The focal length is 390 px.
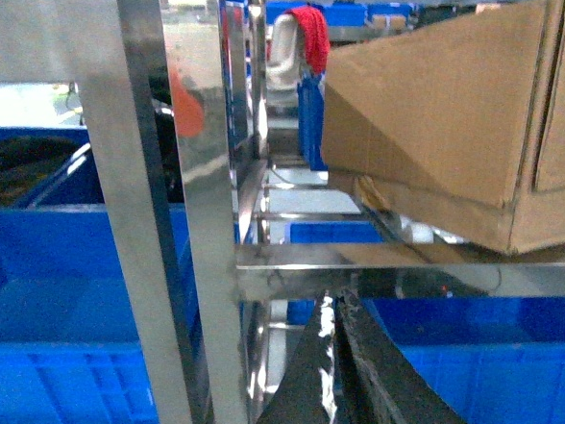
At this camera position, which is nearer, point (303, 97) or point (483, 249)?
point (483, 249)

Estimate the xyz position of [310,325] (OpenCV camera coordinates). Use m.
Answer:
(0.006, 0.025, 0.084)

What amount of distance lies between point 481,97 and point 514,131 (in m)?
0.043

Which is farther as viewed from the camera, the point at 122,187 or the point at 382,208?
the point at 382,208

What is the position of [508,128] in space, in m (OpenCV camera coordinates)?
(0.175, -0.065, 0.293)

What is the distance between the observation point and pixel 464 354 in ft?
1.890

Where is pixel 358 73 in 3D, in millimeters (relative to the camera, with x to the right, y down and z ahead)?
(94, -171, 477)

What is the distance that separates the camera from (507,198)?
303 millimetres

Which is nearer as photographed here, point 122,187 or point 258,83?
point 122,187

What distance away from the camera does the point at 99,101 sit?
0.267 meters

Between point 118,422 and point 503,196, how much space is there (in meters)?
0.537

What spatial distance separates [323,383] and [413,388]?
0.62 inches

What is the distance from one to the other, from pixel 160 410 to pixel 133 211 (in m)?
0.260

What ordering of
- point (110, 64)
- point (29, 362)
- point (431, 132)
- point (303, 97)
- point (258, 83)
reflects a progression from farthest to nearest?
point (258, 83) > point (303, 97) > point (29, 362) > point (431, 132) > point (110, 64)

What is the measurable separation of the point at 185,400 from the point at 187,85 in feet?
1.111

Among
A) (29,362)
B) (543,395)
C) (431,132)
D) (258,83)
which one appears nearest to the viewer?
(431,132)

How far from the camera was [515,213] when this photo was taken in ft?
0.997

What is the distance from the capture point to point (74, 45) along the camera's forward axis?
0.816ft

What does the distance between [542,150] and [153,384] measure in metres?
0.426

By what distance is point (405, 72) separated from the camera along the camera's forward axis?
0.399 meters

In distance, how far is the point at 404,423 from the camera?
0.197 feet

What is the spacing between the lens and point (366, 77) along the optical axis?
46.2 centimetres

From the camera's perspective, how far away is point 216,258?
331 millimetres
